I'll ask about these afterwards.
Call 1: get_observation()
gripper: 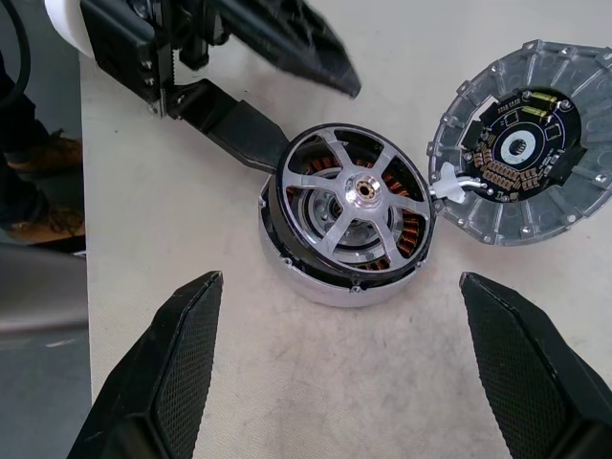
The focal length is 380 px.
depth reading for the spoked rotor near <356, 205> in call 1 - 170 millimetres
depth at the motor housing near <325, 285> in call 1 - 173 millimetres
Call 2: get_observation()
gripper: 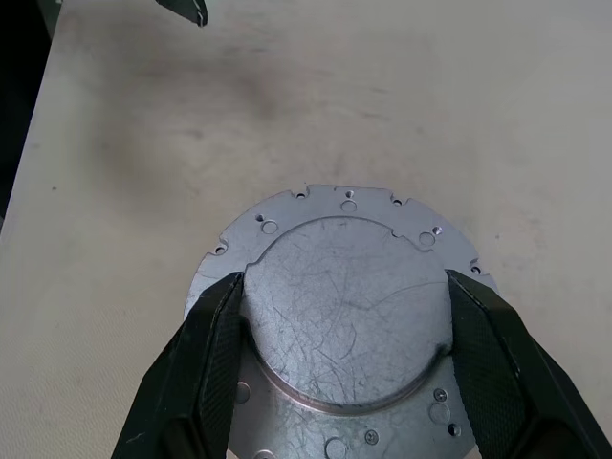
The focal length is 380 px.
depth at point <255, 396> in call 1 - 167 millimetres
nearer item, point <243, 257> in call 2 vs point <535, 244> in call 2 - point <243, 257> in call 2
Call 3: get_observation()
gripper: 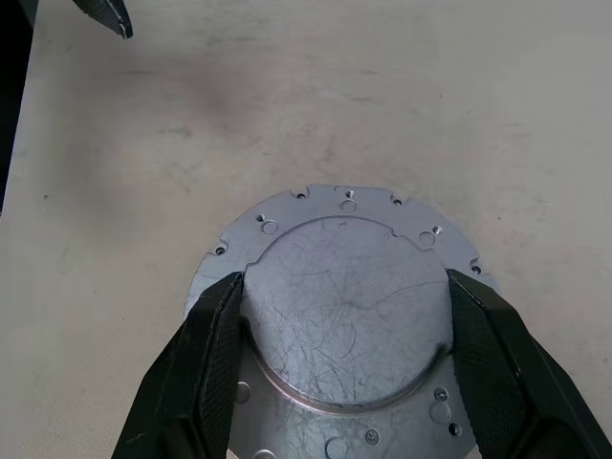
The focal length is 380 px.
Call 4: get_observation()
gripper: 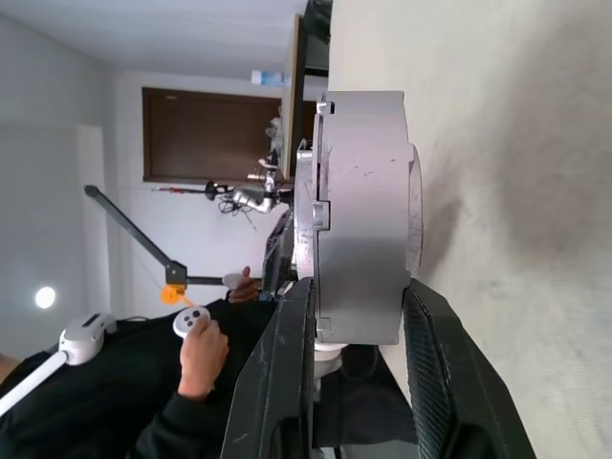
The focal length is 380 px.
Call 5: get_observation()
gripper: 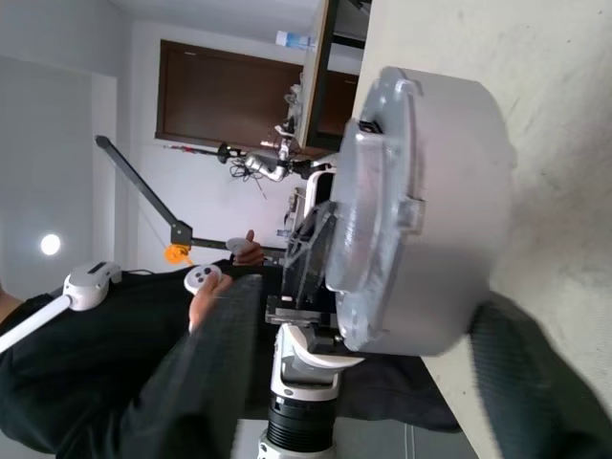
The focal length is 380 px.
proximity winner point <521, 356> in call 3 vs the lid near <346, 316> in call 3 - point <521, 356> in call 3
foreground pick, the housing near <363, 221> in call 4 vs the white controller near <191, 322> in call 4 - the housing
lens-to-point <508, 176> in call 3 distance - 154 millimetres
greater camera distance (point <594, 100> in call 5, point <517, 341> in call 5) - point <594, 100> in call 5
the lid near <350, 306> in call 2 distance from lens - 95 millimetres
